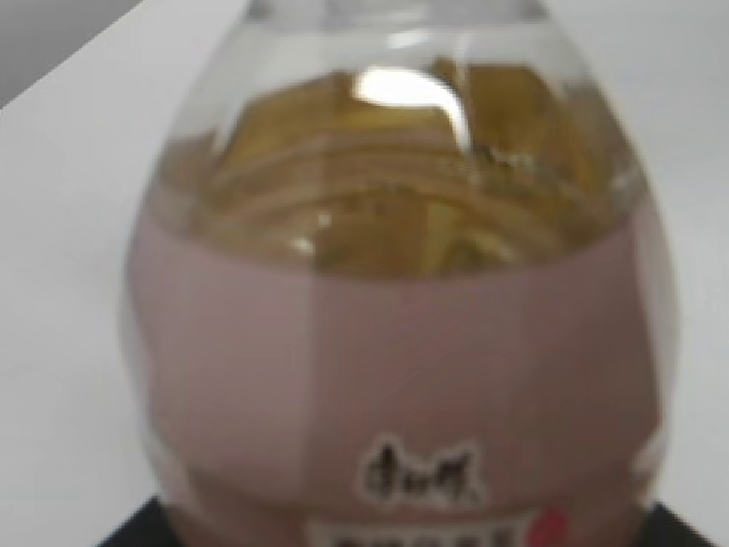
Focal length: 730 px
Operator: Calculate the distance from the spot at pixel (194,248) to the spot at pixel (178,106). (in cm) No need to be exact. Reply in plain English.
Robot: Straight-line distance, the spot at pixel (194,248) to the spot at pixel (178,106): 13 cm.
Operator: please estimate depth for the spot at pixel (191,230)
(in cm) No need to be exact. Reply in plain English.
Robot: In this image, the depth of the spot at pixel (191,230) is roughly 35 cm.
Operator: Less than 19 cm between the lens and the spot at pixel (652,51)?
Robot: no
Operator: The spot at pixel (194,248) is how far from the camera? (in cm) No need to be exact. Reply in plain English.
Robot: The spot at pixel (194,248) sits 35 cm from the camera.
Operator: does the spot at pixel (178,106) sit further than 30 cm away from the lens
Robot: yes
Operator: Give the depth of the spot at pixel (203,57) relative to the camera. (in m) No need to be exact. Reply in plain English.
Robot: The camera sees the spot at pixel (203,57) at a depth of 0.48 m.
